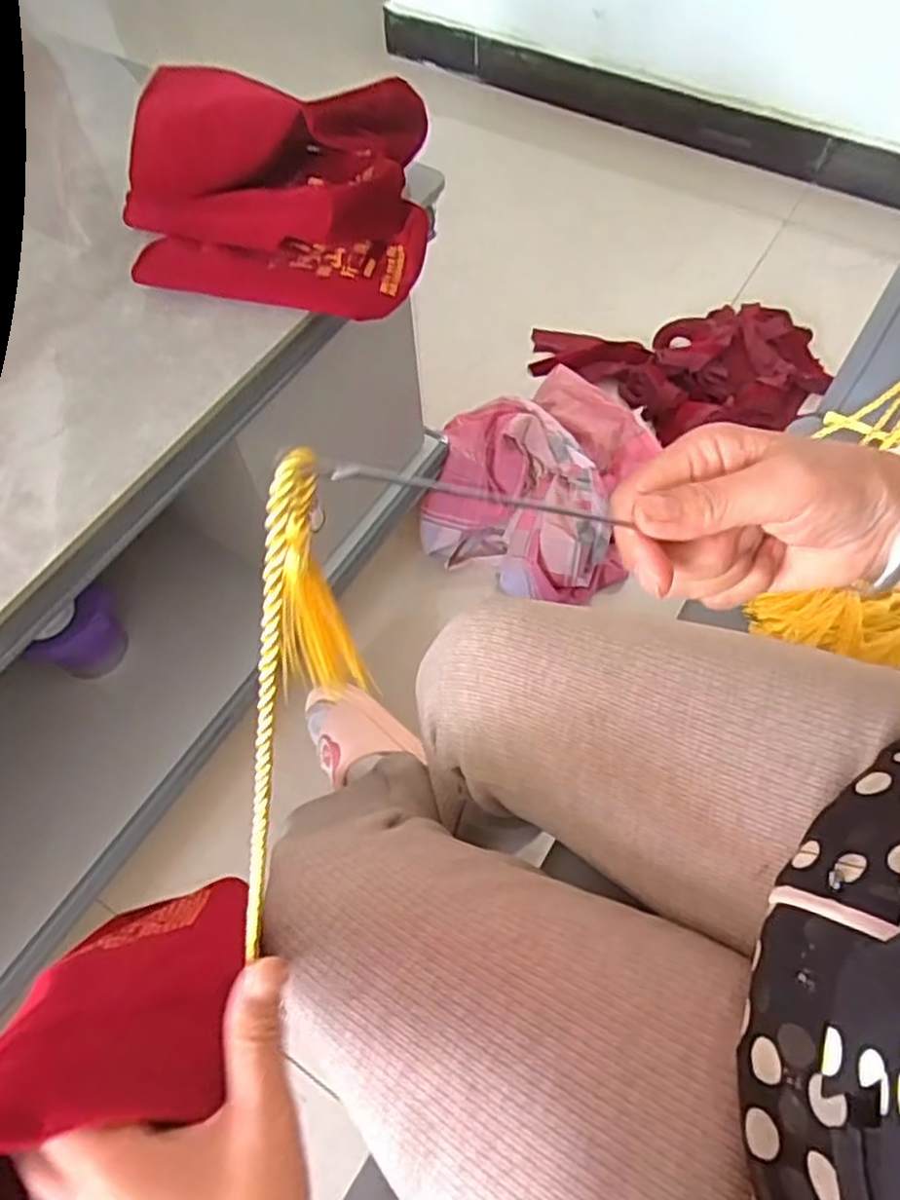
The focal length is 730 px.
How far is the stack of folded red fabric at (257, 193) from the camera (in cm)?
52.7
